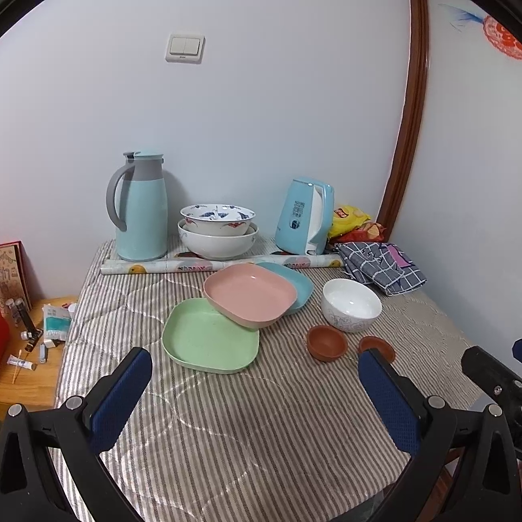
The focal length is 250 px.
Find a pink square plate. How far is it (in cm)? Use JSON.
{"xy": [247, 295], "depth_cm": 43.4}
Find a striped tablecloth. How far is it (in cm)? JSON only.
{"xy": [219, 433], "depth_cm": 25.2}
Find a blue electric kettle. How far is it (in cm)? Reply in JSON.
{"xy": [306, 223], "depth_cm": 61.2}
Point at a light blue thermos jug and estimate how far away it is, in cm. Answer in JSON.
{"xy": [139, 209], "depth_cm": 46.1}
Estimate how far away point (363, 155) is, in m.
0.72
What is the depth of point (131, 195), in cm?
44.3
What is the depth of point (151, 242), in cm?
51.4
